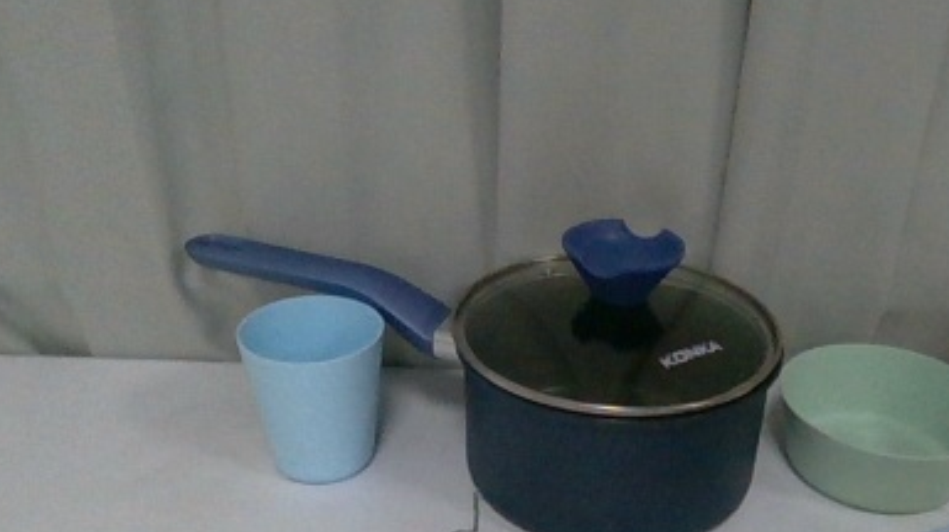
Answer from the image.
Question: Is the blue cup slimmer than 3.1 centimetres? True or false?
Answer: false

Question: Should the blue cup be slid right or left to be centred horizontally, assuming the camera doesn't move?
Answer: right

